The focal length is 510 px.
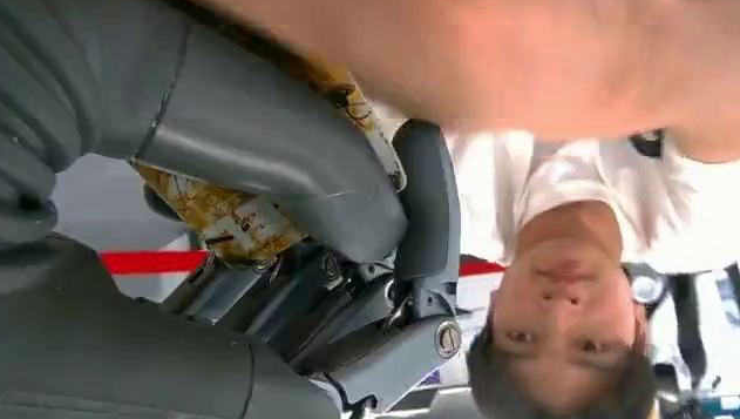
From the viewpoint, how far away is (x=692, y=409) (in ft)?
5.184

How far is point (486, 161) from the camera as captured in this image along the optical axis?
0.565 m

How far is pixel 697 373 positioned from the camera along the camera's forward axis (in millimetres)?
1434

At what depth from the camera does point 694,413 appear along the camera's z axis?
1574 mm
